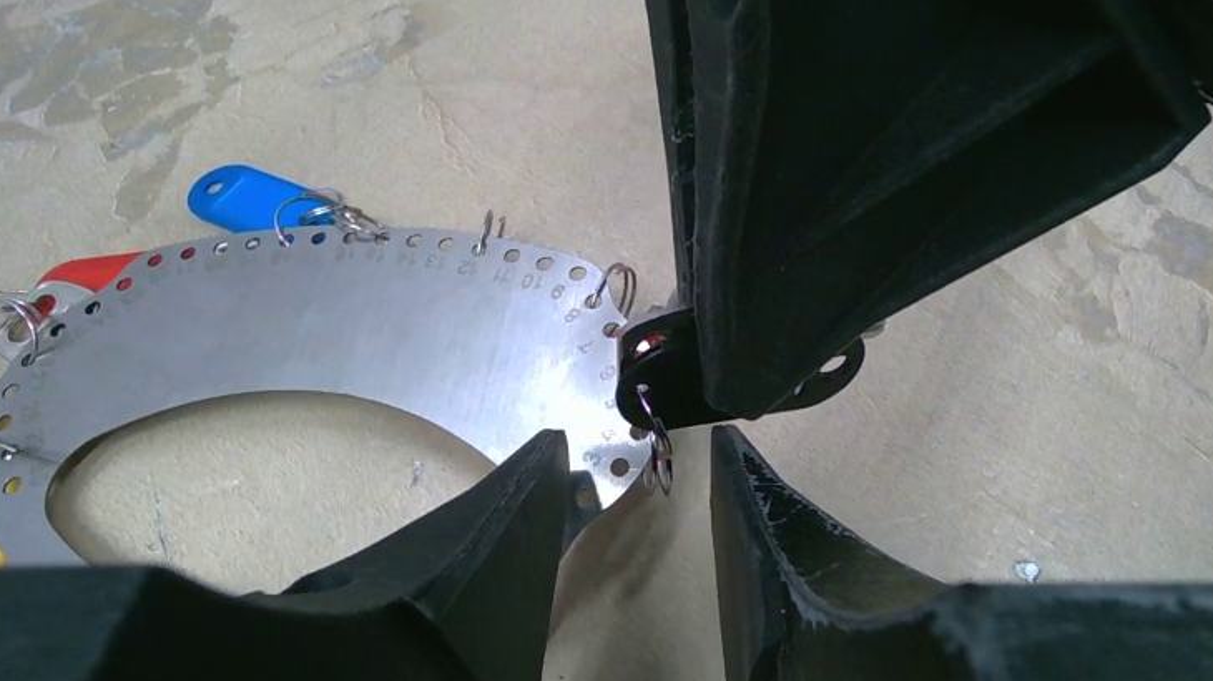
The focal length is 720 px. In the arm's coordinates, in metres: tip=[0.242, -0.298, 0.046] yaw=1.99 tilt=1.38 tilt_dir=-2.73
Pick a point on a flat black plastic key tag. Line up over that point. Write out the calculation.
Flat black plastic key tag: at (647, 381)
Going straight down, the gripper lands at: (639, 443)
Error right in the image ~ 0.003 m
Error up in the image ~ -0.001 m
Image right, in the arm's axes = (cos(yaw), sin(yaw)) = (cos(1.99), sin(1.99)) = (-0.407, 0.913)
Image up, in the arm's axes = (-sin(yaw), cos(yaw)) = (-0.913, -0.407)
Move = error right * image right + error up * image up = 0.003 * (-0.407, 0.913) + (-0.001) * (-0.913, -0.407) = (0.000, 0.003) m
Target = tip + move = (0.242, -0.298) + (0.000, 0.003) = (0.242, -0.295) m
Length of the move = sqrt(0.000**2 + 0.003**2) = 0.003 m
Lined up already (within 0.02 m)? 0.003 < 0.02, so yes
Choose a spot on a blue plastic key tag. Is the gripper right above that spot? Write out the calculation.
Blue plastic key tag: at (250, 196)
Going straight down, the gripper lands at: (639, 443)
Error right in the image ~ -0.118 m
Error up in the image ~ 0.087 m
Image right, in the arm's axes = (cos(yaw), sin(yaw)) = (cos(1.99), sin(1.99)) = (-0.407, 0.913)
Image up, in the arm's axes = (-sin(yaw), cos(yaw)) = (-0.913, -0.407)
Move = error right * image right + error up * image up = -0.118 * (-0.407, 0.913) + 0.087 * (-0.913, -0.407) = (-0.031, -0.143) m
Target = tip + move = (0.242, -0.298) + (-0.031, -0.143) = (0.211, -0.441) m
Length of the move = sqrt((-0.031)**2 + (-0.143)**2) = 0.146 m
Lined up (within 0.02 m)? 0.146 >= 0.02, so no
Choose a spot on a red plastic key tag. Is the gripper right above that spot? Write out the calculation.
Red plastic key tag: at (93, 268)
Going straight down, the gripper lands at: (639, 443)
Error right in the image ~ -0.156 m
Error up in the image ~ 0.062 m
Image right, in the arm's axes = (cos(yaw), sin(yaw)) = (cos(1.99), sin(1.99)) = (-0.407, 0.913)
Image up, in the arm's axes = (-sin(yaw), cos(yaw)) = (-0.913, -0.407)
Move = error right * image right + error up * image up = -0.156 * (-0.407, 0.913) + 0.062 * (-0.913, -0.407) = (0.007, -0.168) m
Target = tip + move = (0.242, -0.298) + (0.007, -0.168) = (0.249, -0.466) m
Length of the move = sqrt(0.007**2 + (-0.168)**2) = 0.168 m
Lined up (within 0.02 m)? 0.168 >= 0.02, so no
